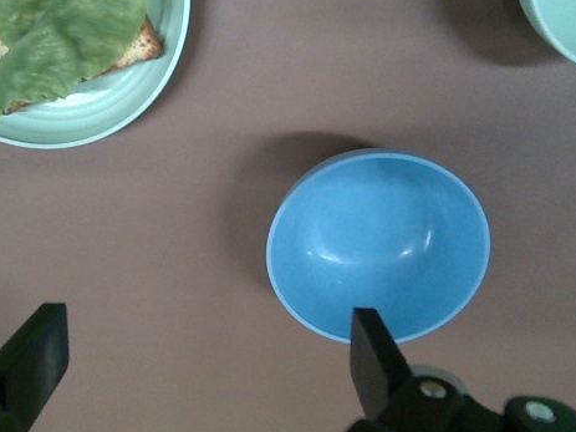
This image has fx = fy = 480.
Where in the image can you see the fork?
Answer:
No fork in view, so I can't say.
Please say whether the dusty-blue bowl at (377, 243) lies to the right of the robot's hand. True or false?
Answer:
true
